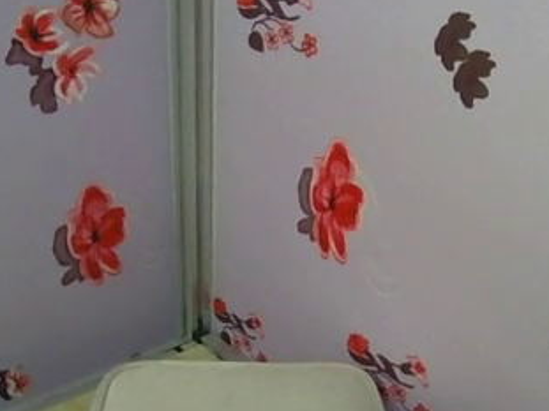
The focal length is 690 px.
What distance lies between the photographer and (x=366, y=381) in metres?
0.633

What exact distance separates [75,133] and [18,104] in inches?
2.44

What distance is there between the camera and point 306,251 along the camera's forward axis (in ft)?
2.296

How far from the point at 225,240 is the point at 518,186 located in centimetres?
40.0

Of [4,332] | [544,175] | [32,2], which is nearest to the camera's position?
[544,175]

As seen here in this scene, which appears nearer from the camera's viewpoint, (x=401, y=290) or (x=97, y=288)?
(x=401, y=290)

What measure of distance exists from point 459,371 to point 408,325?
0.208 feet

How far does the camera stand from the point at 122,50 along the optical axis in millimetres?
716

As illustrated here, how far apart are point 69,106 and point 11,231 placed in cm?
13.8

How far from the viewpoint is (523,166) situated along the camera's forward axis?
489mm

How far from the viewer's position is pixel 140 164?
0.773 m

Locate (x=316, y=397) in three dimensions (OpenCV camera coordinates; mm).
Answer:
(39, 176, 612)

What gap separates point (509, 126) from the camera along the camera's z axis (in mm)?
491

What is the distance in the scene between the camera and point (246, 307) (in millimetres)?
810

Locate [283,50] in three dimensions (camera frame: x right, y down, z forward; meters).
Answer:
(0.009, -0.142, 0.662)

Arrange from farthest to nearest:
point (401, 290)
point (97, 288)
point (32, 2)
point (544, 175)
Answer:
point (97, 288) > point (32, 2) > point (401, 290) > point (544, 175)

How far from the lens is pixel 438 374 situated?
0.592 meters

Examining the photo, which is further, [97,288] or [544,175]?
[97,288]

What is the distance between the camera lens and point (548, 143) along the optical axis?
1.542ft

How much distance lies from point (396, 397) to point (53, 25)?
18.54 inches

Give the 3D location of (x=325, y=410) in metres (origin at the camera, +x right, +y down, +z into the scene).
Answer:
(0.046, 0.183, 0.598)

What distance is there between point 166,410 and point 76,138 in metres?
0.294

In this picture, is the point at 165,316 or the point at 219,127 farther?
the point at 165,316
